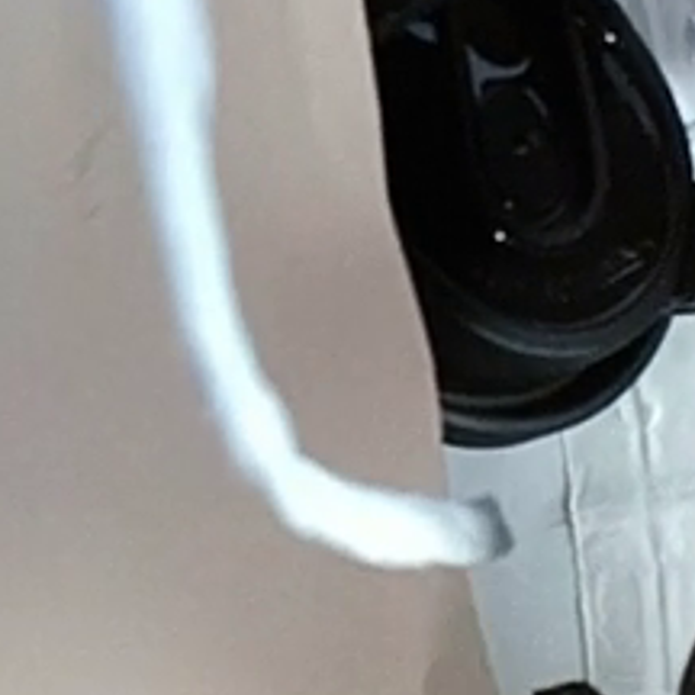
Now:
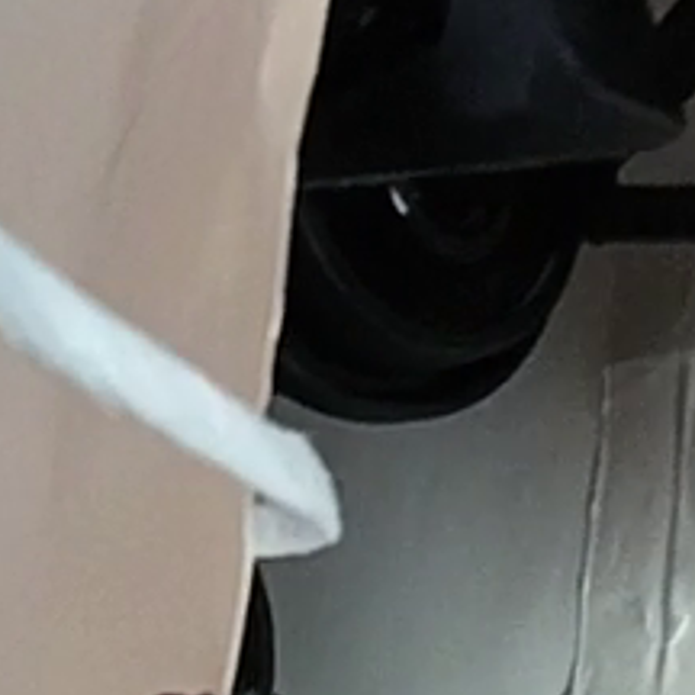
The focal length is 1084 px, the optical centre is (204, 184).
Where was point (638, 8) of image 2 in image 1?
moved
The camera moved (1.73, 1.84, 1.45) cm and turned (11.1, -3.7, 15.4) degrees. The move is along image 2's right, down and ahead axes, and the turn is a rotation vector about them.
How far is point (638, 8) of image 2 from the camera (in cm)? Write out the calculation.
Same point in image 1: it moved, so can't triangulate
Depth ≈ 10.2 cm
